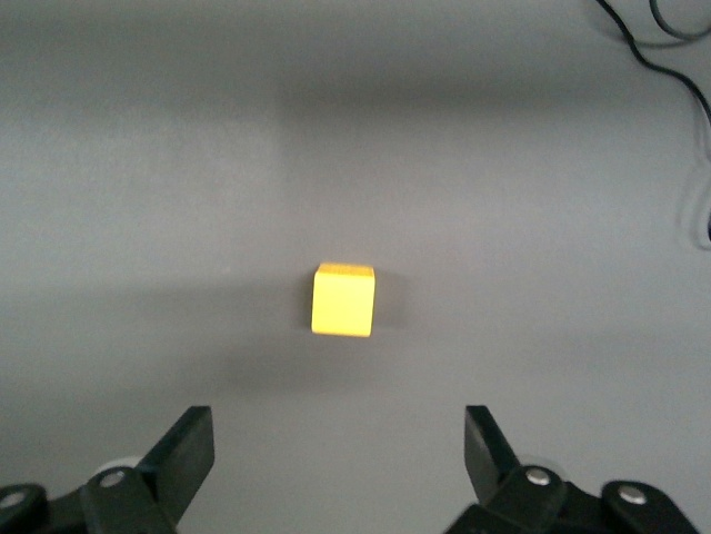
Query: Can you tell how far the spot at pixel x=360, y=296 is from the camera? Measure in centimeters.
Result: 35.9
Query: Depth difference? the spot at pixel x=538, y=174 vs. the spot at pixel x=552, y=511. Measure in centimeters.
Result: 29.5
Query: Please report the distance between the lens and the spot at pixel x=202, y=384. Measure in centimeters.
Result: 42.2
Query: If I'm looking through this camera, how far away is the spot at pixel x=314, y=463? Measure in centimeters.
Result: 43.8
Query: How far does the spot at pixel x=59, y=263 lie from the point of view of this shot? Measure in centimeters.
Result: 40.0
